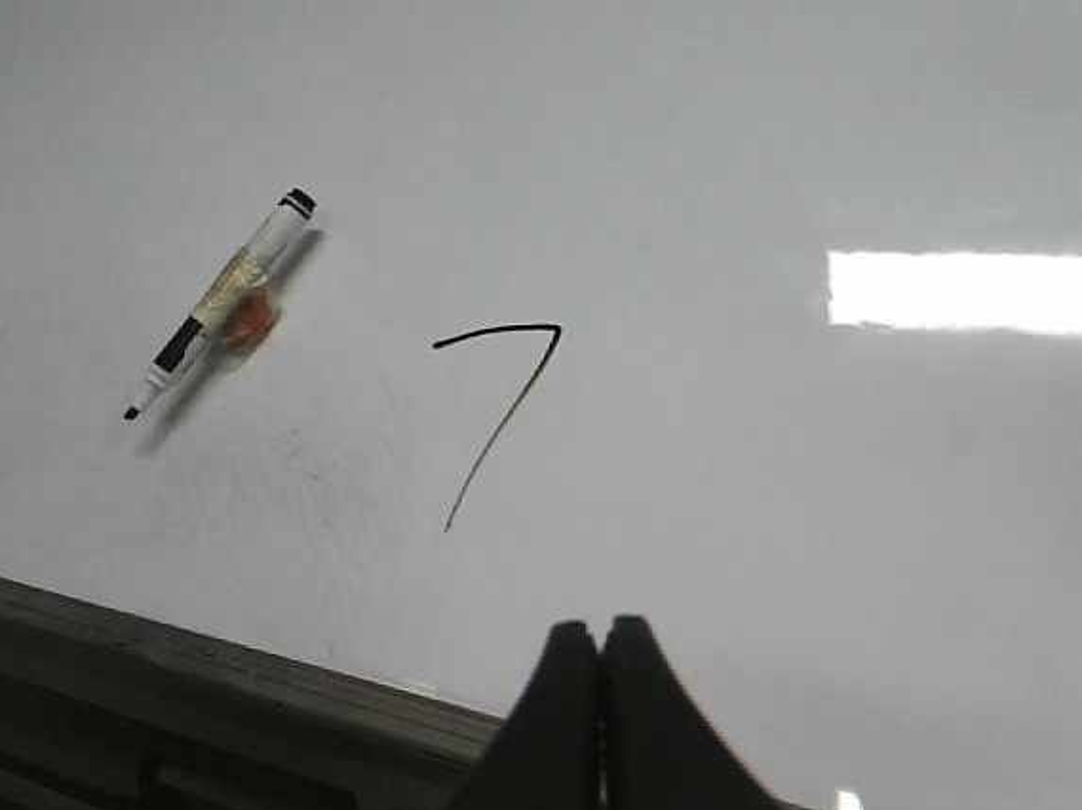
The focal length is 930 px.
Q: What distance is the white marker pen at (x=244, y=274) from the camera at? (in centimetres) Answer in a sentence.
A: The white marker pen at (x=244, y=274) sits about 45.6 centimetres away.
